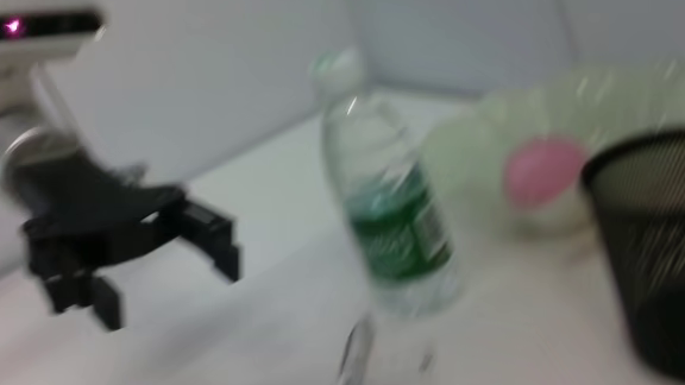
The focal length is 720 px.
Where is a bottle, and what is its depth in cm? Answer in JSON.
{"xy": [388, 206], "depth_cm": 43.4}
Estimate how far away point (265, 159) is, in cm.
87.7
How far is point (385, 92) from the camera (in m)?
0.959
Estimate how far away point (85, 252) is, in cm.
40.3
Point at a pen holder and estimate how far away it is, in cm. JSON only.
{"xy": [643, 241], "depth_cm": 31.0}
